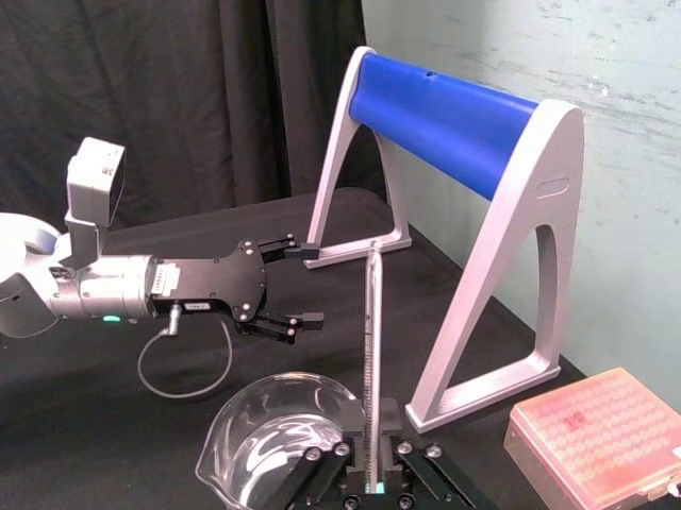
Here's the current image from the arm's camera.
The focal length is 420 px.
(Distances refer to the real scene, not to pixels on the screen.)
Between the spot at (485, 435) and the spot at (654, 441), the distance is 0.12 m.
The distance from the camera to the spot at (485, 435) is 0.37 m.
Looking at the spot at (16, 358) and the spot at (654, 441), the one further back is the spot at (16, 358).
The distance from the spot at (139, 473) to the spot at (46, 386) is 0.16 m.
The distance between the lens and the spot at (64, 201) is 1.25 m.
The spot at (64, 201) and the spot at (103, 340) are 0.99 m apart.
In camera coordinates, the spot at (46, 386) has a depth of 0.43 m.
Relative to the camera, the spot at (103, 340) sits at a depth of 0.48 m.
